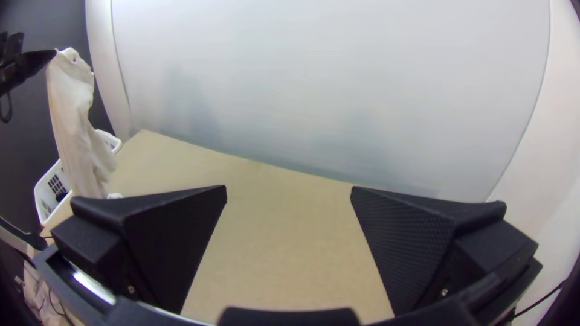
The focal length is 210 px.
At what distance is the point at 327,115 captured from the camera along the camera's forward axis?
606 millimetres

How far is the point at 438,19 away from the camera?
349 millimetres

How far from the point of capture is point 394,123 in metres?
0.545

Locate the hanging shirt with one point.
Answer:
(75, 121)

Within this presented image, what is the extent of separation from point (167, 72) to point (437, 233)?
92.9cm

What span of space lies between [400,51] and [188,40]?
0.673 m

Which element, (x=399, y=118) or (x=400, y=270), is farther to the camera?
(x=399, y=118)

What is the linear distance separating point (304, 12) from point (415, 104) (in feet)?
1.270

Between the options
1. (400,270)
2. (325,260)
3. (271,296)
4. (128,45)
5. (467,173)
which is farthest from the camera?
(128,45)

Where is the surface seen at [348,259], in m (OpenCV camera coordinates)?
(0.122, 0.252, 0.368)

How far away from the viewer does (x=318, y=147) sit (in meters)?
0.677

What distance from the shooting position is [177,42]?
630mm

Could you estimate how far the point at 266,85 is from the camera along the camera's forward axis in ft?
2.033

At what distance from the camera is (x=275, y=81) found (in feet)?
1.972

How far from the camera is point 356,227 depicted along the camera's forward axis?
0.435 meters

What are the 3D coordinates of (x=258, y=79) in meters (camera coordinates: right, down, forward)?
(-0.098, -0.182, 0.616)

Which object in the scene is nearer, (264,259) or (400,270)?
(400,270)

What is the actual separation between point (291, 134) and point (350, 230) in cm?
36.5
